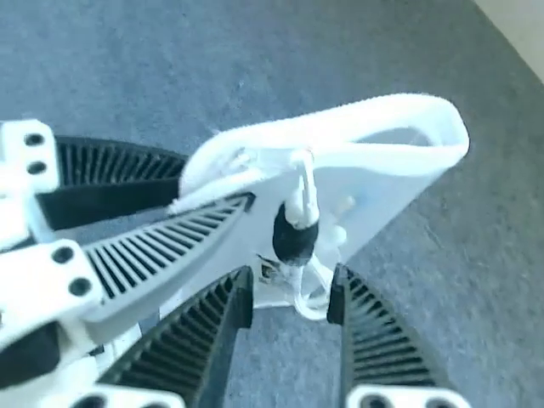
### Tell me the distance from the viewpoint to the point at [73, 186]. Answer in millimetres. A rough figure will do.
137 mm

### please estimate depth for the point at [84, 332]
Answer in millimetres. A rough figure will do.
110 mm

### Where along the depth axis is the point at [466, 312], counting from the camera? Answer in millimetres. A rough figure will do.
345 mm

